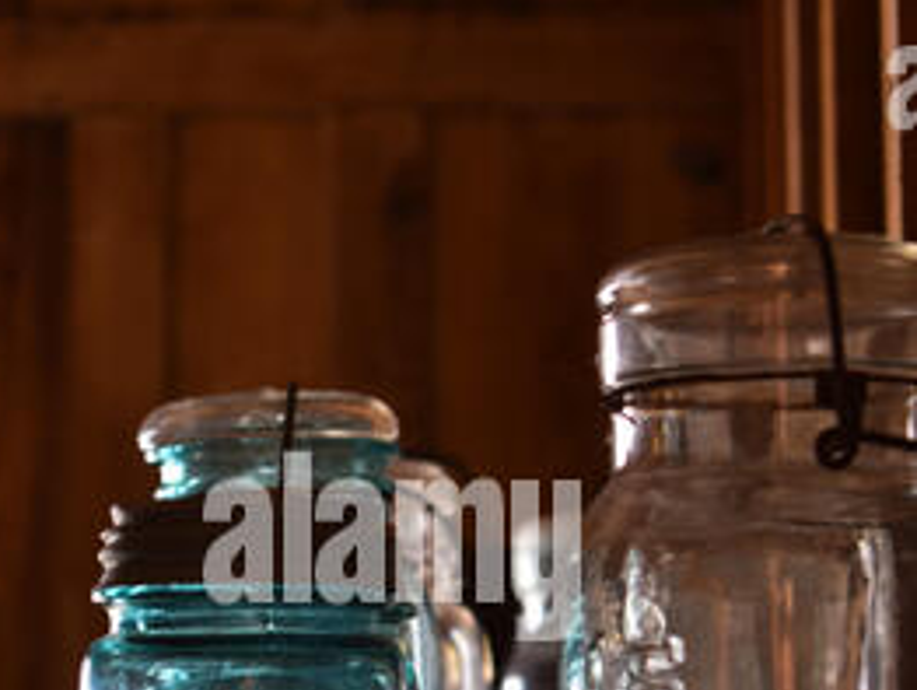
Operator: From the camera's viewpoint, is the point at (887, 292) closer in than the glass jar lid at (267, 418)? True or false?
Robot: true
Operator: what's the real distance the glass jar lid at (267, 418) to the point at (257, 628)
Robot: 12.0 cm
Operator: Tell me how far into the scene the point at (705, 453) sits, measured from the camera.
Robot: 66.6 cm
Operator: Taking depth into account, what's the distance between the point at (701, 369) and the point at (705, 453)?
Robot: 1.9 cm
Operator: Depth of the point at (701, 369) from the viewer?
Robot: 65.7 cm
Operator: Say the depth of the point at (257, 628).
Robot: 67.1 cm
